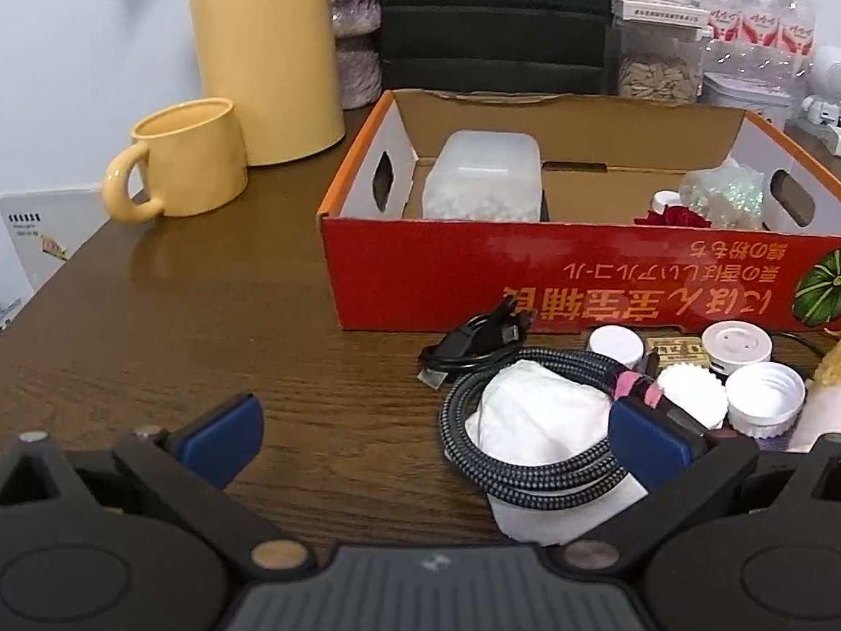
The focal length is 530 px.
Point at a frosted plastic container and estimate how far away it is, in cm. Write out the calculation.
Location: (485, 176)
Edge pixels: (429, 174), (541, 177)
Size in the image = sqrt((541 - 429)^2 + (177 - 174)^2) = 112 px
Real size: about 6.4 cm
Depth = focal length * real size / size in the image = 530 * 6.4 / 112 = 30.3 cm
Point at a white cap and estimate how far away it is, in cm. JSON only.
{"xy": [766, 391], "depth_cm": 21.4}
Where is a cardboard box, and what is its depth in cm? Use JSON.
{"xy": [584, 269], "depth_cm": 25.3}
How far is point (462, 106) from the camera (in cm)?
43.6
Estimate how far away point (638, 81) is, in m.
0.55
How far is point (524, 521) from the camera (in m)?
0.18
